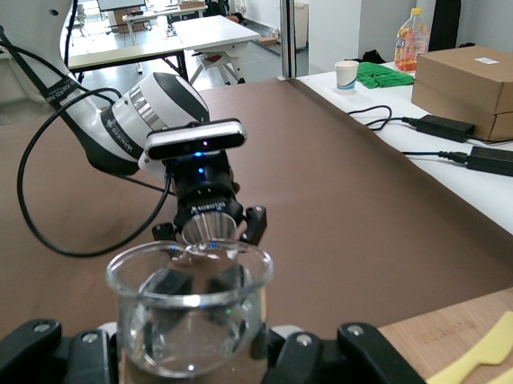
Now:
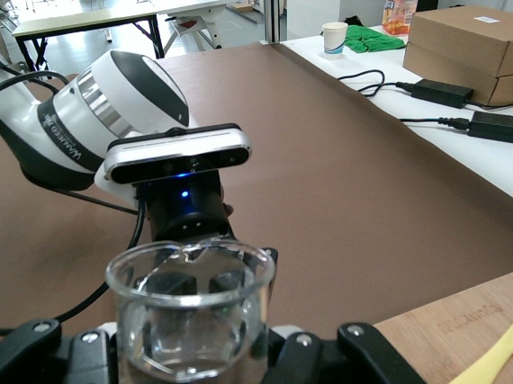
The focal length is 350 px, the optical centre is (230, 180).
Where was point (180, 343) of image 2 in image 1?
moved
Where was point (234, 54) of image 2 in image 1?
[253, 89]
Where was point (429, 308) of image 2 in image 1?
[409, 323]
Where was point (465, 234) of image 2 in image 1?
[453, 259]
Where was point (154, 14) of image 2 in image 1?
[181, 50]
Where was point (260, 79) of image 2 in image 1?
[275, 113]
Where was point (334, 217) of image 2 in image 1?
[332, 240]
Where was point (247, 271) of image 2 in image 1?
moved
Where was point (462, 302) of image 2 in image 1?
[439, 318]
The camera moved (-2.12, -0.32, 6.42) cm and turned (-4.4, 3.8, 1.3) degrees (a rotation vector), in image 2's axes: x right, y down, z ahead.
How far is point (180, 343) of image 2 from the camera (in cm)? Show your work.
Same point in image 1: it moved, so can't triangulate
Depth ~ 11.4 cm
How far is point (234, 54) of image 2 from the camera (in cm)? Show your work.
Same point in image 1: (253, 89)
Lens distortion: small
With the camera's turn undone = (253, 89) rotated by (4.4, -3.8, -1.3) degrees = (228, 60)
Disparity in x = 228 - 234 = -6 px, too small to triangulate
Depth ~ 113.2 cm
